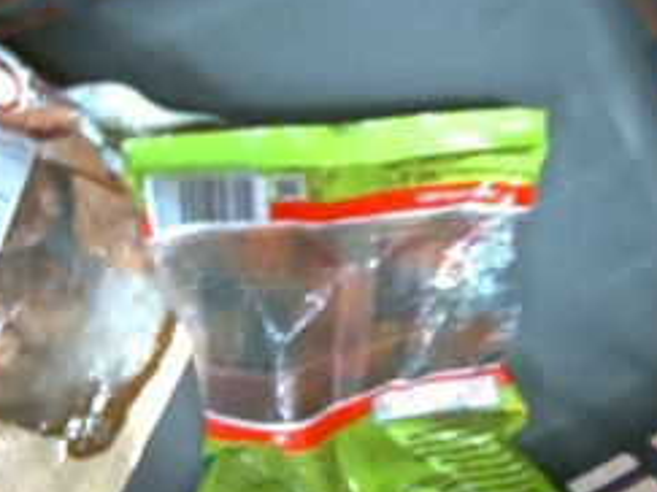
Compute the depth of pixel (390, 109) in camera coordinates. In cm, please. About 34.8 centimetres
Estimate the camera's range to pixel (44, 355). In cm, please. About 30.5 centimetres
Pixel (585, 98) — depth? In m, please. About 0.351 metres
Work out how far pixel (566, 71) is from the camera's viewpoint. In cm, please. About 35.0 centimetres
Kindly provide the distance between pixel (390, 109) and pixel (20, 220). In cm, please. About 13.9 centimetres
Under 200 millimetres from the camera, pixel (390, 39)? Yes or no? No
